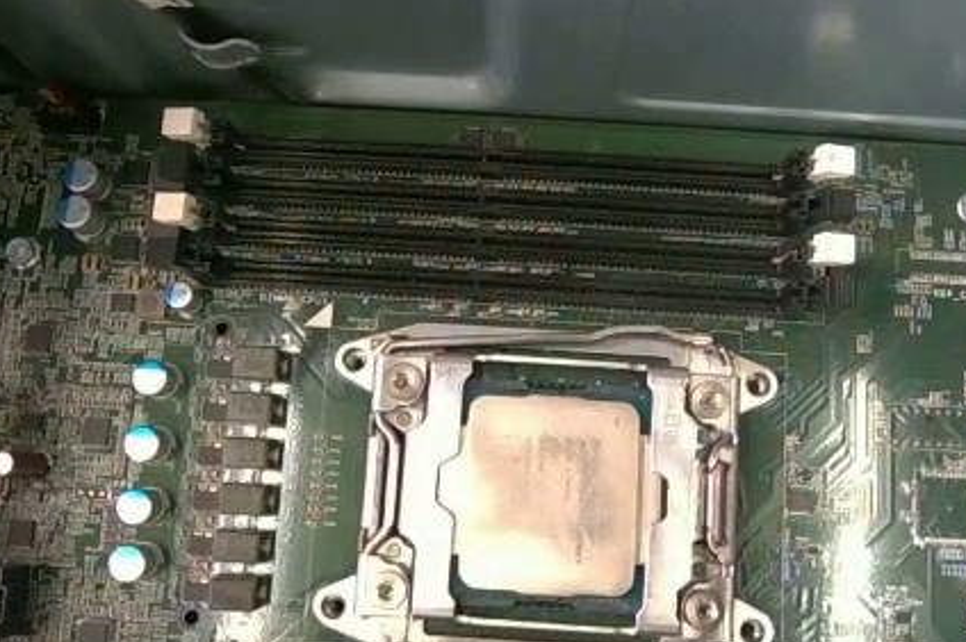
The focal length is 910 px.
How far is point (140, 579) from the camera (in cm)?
19.9
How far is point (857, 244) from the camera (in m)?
0.216
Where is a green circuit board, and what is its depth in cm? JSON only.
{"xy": [932, 483], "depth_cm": 20.8}
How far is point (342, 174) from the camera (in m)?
0.216
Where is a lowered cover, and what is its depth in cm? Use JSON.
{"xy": [714, 483], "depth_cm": 20.1}
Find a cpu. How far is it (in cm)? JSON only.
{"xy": [545, 492], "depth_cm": 19.9}
